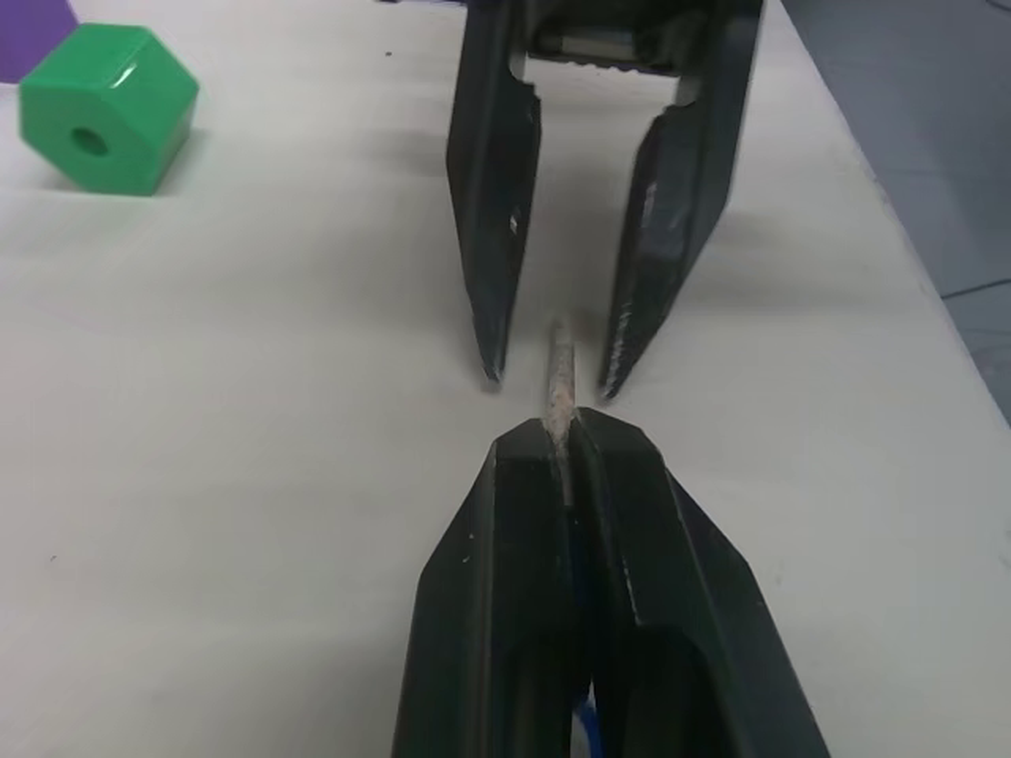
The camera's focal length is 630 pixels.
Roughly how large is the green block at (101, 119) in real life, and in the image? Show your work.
Physical size ~ 4.0 cm
Edges: (60, 168), (163, 46)
Size in pixels = sqrt((163 - 60)**2 + (168 - 46)**2) = 160 px
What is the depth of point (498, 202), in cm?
11.5
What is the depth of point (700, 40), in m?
0.114
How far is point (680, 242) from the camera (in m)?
0.108
